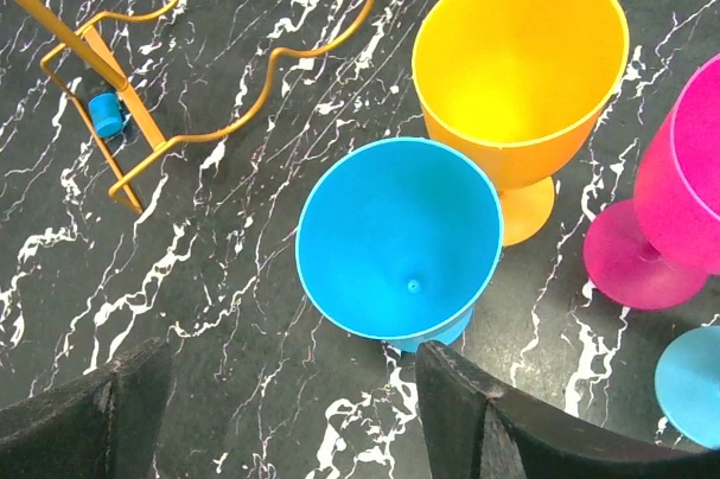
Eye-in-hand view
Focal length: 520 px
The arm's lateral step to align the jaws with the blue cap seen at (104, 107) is 17.6 centimeters left.
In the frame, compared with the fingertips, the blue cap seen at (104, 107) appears higher.
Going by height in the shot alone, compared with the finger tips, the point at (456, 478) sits lower.
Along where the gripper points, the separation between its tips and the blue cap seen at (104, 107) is 33.4 centimeters.
